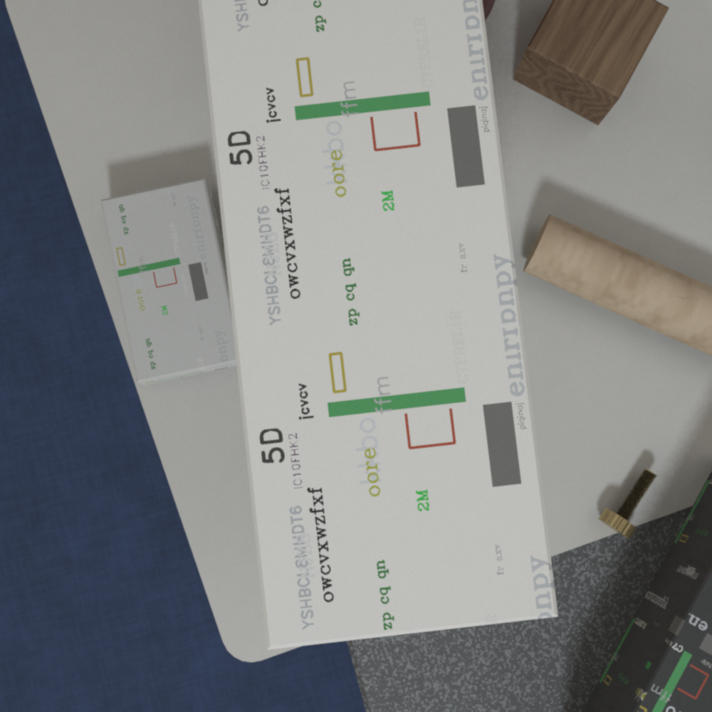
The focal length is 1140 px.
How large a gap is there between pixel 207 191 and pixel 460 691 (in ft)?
0.72

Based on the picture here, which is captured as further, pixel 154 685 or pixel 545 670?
pixel 154 685

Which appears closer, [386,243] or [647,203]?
[386,243]

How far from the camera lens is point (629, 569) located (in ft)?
1.49

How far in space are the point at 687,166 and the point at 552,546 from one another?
0.16 metres

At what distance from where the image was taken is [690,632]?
395mm

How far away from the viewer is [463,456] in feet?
0.77

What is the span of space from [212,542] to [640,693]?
17.1 centimetres

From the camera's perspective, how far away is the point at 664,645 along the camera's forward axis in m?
0.40

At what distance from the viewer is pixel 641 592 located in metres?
0.45

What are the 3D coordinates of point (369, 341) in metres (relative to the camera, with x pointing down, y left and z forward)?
(-0.003, -0.003, 0.236)

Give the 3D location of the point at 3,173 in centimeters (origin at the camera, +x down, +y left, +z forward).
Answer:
(-21.0, 40.5, 130.7)

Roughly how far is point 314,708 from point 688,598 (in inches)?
36.69

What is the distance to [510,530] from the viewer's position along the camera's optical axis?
0.766 ft

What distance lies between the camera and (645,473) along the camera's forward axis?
0.45 metres

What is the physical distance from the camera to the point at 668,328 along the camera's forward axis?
438mm

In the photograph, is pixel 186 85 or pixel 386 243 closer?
pixel 386 243

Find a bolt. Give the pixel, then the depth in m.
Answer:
[628,506], 0.444 m
